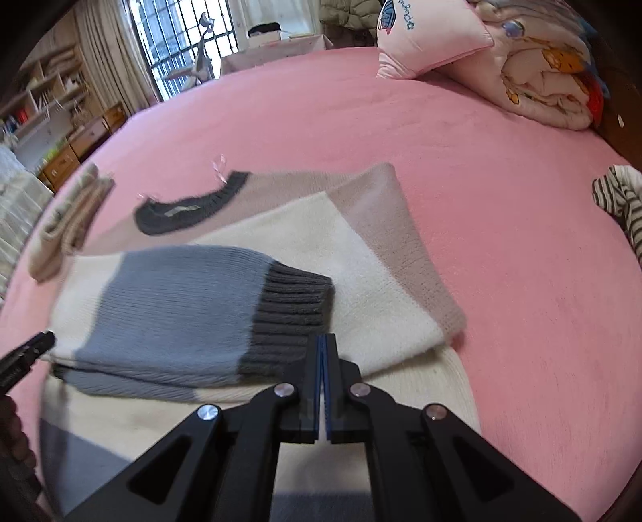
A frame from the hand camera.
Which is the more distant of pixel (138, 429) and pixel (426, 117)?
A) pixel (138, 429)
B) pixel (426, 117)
B

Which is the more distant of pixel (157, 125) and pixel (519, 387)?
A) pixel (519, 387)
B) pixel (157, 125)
B

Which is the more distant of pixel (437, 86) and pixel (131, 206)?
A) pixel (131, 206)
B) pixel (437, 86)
B

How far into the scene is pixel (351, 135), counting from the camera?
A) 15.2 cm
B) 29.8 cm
B

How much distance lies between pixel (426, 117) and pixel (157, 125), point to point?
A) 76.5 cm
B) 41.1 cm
A

